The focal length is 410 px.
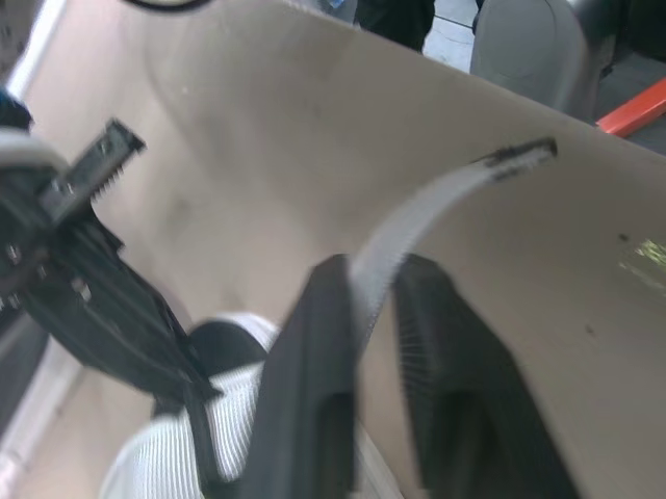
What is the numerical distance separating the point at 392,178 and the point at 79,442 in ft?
0.732

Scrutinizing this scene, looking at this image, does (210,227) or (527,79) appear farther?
(527,79)

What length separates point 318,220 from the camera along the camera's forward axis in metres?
0.154

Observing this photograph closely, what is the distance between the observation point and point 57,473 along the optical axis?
231 mm

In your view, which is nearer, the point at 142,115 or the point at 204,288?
the point at 204,288

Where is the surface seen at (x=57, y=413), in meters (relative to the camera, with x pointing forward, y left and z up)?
(0.228, 0.157, -0.093)

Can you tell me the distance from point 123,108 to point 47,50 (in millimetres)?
260

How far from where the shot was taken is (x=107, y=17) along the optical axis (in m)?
0.345

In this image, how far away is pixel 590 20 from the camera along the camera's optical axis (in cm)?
22.7

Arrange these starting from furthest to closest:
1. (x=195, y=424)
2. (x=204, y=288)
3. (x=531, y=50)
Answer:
(x=531, y=50) > (x=204, y=288) > (x=195, y=424)

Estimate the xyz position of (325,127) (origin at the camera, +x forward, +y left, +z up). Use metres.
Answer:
(0.163, 0.005, 0.048)

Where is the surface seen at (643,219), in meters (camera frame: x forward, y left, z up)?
(0.094, -0.071, 0.007)

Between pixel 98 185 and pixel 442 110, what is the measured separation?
0.114 metres

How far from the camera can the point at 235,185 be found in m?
0.189

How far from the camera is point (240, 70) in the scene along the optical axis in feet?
0.676

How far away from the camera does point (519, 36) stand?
0.247 m

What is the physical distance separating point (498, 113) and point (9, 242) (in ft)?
0.493

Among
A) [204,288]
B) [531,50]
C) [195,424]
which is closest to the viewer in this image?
[195,424]

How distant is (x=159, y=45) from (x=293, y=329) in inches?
10.82

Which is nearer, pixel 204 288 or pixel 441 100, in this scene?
pixel 441 100

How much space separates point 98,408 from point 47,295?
0.371 ft

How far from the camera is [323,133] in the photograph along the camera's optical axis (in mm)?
163

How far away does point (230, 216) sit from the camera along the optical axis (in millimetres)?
186
